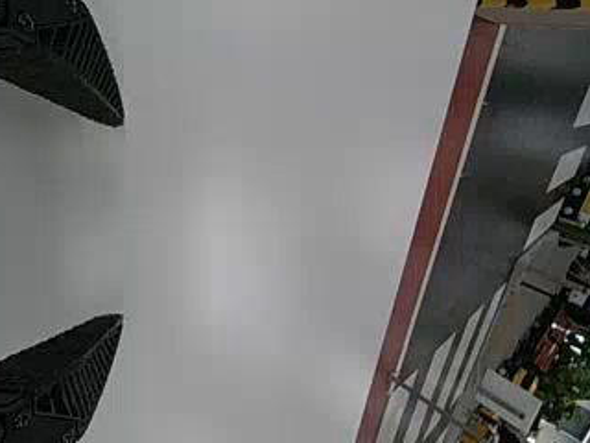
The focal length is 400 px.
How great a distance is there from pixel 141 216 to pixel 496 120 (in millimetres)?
3419

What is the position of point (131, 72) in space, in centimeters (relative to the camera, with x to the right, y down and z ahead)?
(-7.8, -7.1, 18.6)

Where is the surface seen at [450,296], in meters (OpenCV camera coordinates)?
(1.505, 0.724, 3.923)

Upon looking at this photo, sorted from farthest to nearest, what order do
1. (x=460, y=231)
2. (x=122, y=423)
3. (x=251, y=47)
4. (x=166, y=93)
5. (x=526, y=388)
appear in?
(x=526, y=388) > (x=460, y=231) > (x=122, y=423) > (x=251, y=47) > (x=166, y=93)

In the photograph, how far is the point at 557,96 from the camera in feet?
13.854

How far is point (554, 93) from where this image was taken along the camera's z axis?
4.043 metres

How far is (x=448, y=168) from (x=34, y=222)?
2.847m

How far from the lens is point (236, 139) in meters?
0.251

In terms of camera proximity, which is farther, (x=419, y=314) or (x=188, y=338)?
(x=419, y=314)

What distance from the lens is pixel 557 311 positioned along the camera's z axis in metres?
9.947

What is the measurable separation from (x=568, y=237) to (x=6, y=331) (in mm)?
9094

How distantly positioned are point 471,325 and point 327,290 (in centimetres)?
535.2

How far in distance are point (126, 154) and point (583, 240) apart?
357.20 inches

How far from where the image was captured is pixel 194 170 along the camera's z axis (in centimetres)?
23.6

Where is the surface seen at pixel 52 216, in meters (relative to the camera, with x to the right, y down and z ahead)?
(-0.115, -0.002, 0.184)

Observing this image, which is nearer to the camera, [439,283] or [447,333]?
[439,283]

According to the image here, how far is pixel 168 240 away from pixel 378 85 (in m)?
0.221

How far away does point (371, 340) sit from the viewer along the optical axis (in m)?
0.554

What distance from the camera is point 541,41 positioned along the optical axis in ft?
10.553

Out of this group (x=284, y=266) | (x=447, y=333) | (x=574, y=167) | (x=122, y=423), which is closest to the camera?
(x=122, y=423)

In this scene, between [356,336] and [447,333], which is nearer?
[356,336]

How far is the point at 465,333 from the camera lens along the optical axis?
506.4cm

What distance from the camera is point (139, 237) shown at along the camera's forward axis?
224mm
